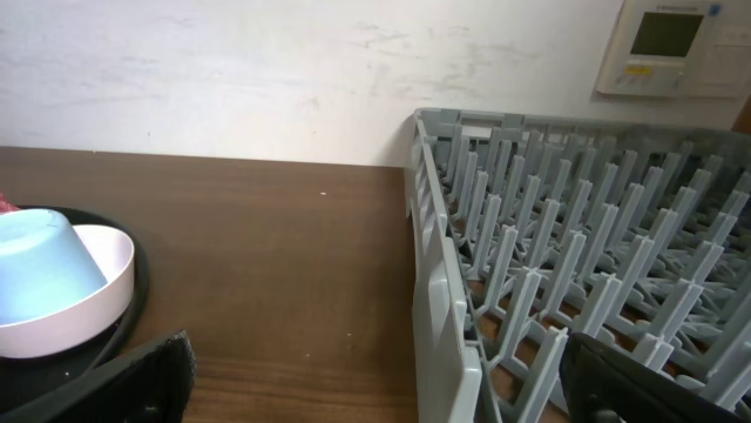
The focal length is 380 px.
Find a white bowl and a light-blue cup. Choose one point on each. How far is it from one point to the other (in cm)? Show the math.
White bowl: at (40, 336), depth: about 26.0 cm
Light-blue cup: at (51, 274), depth: about 26.5 cm
Difference in the image plane: about 4.2 cm
Depth difference = 26.5 - 26.0 = 0.5 cm
Straight-line distance = sqrt(difference in the image plane^2 + depth difference^2) = sqrt(4.2^2 + 0.5^2) = 4.2 cm
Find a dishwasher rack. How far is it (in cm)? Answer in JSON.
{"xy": [530, 201], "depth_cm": 42.6}
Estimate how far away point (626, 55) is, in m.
0.53
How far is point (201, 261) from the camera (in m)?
0.39
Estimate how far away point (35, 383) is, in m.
0.26
